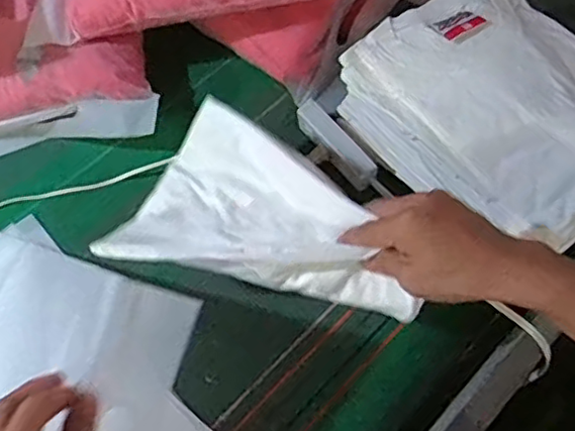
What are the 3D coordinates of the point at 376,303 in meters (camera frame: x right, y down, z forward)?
(0.075, 0.073, 0.533)

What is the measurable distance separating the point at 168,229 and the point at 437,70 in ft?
1.01

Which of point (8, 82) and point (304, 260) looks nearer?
point (304, 260)

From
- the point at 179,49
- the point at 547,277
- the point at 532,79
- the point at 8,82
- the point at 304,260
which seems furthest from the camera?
the point at 179,49

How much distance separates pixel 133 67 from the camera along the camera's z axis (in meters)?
0.69

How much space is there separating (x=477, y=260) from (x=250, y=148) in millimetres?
242

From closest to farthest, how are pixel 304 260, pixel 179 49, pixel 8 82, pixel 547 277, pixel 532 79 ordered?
pixel 547 277, pixel 304 260, pixel 532 79, pixel 8 82, pixel 179 49

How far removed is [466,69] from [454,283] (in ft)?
0.86

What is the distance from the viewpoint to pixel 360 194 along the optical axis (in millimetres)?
700

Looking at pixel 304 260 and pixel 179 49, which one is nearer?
pixel 304 260

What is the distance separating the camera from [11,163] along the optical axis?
27.98 inches

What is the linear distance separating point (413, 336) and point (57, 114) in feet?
1.45

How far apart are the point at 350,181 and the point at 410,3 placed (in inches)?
11.35

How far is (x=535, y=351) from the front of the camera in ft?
2.05

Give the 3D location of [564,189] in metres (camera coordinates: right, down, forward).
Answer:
(0.260, -0.025, 0.584)

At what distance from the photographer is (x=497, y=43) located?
0.62 metres

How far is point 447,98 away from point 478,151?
0.06 meters

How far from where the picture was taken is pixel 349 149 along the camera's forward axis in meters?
0.67

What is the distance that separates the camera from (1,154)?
0.71 m

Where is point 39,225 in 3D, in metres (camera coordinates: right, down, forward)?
(-0.260, 0.010, 0.677)

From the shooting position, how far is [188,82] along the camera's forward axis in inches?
29.86

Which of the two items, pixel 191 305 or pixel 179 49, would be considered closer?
pixel 191 305

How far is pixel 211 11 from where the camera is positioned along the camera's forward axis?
649 mm
